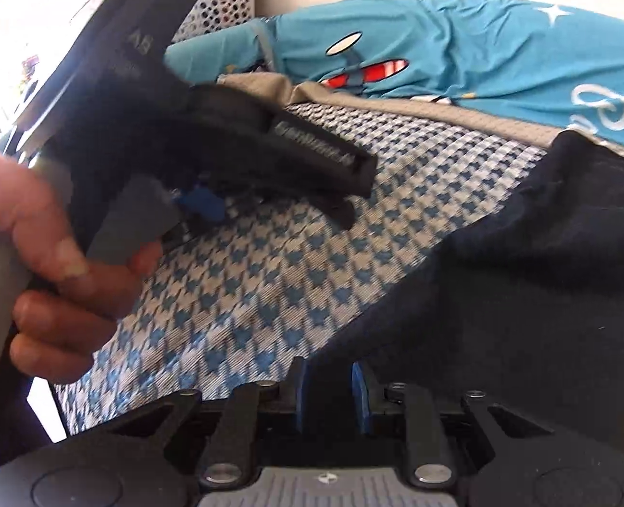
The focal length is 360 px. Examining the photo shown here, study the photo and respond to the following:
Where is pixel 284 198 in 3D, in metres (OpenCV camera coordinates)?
(-0.026, -0.053, 0.341)

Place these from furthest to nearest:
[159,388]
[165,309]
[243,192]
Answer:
[243,192] → [165,309] → [159,388]

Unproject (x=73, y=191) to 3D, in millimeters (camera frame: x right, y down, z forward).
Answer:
(-87, -24, 109)

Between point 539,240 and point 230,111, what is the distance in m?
0.183

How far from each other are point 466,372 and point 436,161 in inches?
9.52

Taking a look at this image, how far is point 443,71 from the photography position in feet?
1.346

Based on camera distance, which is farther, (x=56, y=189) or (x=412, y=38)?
(x=412, y=38)

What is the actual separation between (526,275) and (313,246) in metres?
0.150

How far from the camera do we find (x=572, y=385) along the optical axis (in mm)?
134

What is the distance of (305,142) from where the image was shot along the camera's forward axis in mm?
130

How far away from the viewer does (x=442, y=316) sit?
182 mm

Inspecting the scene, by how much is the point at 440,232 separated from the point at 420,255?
31 millimetres

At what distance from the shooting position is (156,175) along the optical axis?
14.2 centimetres

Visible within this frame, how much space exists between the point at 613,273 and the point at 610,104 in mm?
256

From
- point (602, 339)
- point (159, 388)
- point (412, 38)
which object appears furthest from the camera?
point (412, 38)

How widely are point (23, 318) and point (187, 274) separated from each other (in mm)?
182

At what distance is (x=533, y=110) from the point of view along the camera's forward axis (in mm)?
347

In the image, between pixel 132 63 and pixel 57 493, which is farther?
pixel 132 63

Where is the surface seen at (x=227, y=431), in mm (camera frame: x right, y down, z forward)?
(-18, 37, 68)

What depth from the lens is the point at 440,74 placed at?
0.414m

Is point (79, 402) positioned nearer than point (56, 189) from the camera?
No

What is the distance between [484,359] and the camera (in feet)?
0.525

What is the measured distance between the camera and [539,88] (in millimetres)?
336
